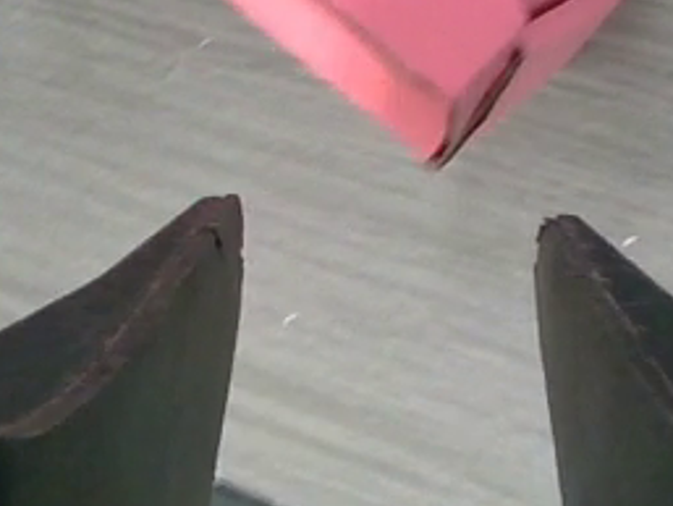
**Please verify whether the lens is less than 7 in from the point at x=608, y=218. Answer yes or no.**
No.

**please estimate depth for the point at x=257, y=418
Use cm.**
29.4

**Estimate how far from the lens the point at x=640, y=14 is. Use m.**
0.214

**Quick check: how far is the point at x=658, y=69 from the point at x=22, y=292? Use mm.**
197

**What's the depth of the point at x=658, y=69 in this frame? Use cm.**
21.6

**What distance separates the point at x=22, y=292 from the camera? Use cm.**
31.5

